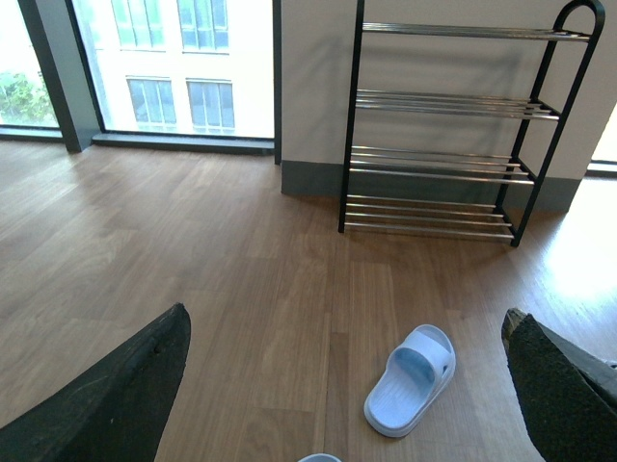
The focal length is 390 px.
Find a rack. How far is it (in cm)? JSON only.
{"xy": [362, 211], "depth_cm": 120.7}
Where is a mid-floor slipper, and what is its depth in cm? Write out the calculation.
Position in the image: (420, 366)
Endpoints: (387, 363), (433, 399)
Size in the image = √((433 - 387)² + (399 - 363)²) = 58 px
Real size ≈ 9.3 cm
Distance from the camera = focal length · real size / size in the image = 390 · 9.3 / 58 = 62.5 cm
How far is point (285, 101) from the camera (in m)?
1.10
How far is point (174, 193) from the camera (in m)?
1.29
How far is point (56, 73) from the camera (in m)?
1.51
